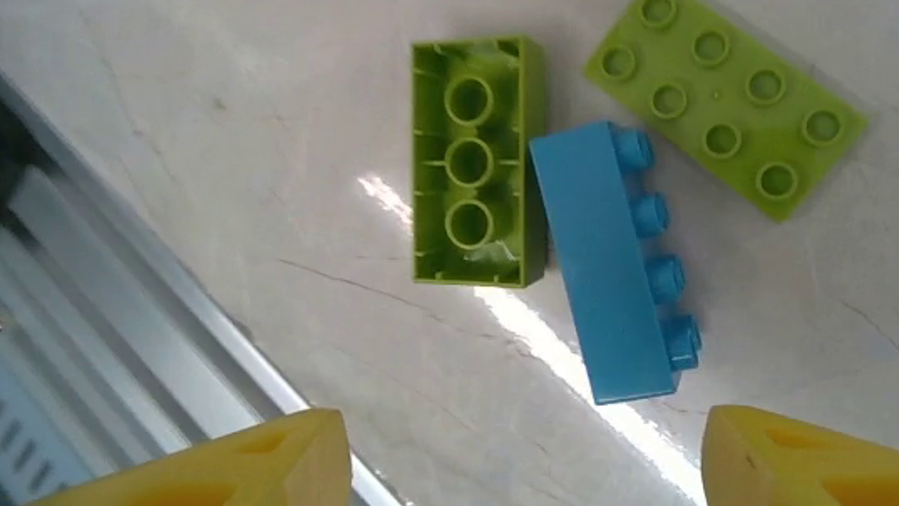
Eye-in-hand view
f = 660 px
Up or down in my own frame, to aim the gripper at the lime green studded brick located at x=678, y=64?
up
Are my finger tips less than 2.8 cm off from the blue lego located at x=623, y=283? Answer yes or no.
no
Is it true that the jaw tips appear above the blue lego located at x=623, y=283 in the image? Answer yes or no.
no
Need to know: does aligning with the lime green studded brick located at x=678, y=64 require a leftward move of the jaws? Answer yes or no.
no
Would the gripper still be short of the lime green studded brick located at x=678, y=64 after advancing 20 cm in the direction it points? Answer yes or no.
no
